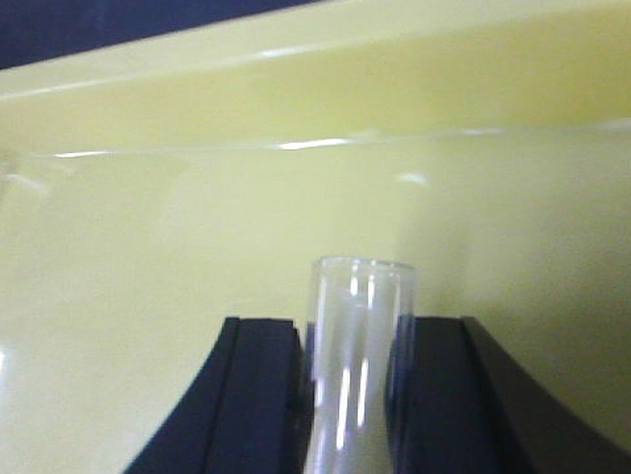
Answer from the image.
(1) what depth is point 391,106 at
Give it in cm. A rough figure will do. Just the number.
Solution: 16
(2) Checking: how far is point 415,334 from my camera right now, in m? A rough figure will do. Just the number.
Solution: 0.10
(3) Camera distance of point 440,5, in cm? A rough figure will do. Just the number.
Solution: 14
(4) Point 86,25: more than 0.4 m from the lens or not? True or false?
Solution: false
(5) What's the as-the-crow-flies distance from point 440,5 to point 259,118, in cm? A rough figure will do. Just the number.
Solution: 7
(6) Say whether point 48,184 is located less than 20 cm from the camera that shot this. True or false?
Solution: false
